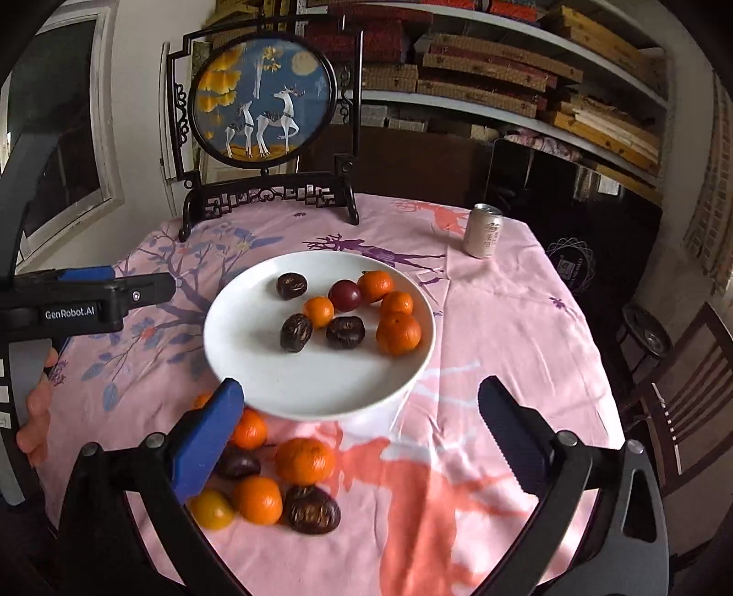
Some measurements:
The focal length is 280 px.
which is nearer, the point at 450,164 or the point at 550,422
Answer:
the point at 550,422
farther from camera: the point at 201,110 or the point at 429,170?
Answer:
the point at 429,170
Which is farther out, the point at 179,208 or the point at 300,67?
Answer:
the point at 179,208
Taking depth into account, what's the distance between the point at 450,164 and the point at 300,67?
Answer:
0.821 m
